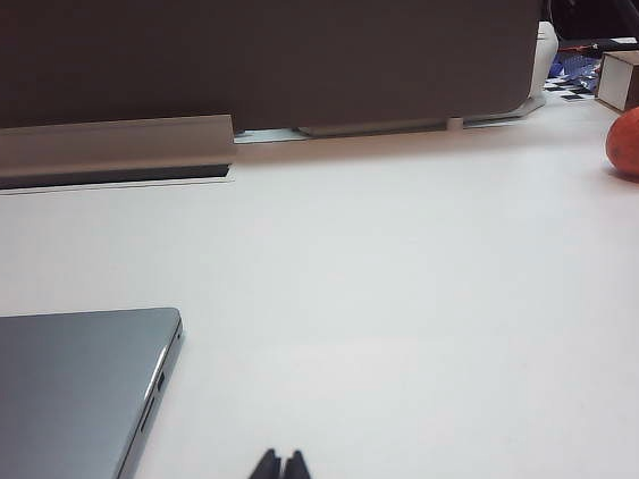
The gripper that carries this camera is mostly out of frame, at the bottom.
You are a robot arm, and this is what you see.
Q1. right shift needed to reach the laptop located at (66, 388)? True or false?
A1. false

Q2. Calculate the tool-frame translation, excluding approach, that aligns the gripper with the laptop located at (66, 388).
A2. It's 15.1 cm left and 13.6 cm down.

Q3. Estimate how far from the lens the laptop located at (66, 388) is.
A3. Roughly 30.4 cm from the viewpoint.

